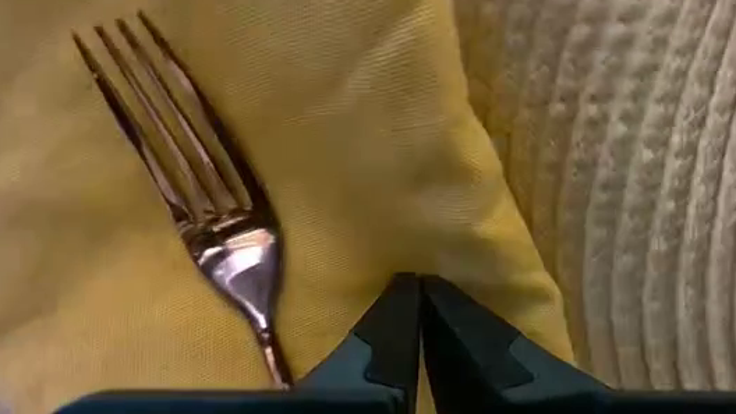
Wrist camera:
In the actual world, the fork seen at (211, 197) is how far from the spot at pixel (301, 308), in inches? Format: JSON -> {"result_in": 1.3}
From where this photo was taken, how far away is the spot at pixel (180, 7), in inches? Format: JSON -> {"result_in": 3.9}
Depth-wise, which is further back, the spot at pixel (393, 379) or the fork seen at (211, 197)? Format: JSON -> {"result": "fork seen at (211, 197)"}
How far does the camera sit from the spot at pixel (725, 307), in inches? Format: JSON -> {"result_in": 4.5}
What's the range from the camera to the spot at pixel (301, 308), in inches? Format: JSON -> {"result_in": 4.2}
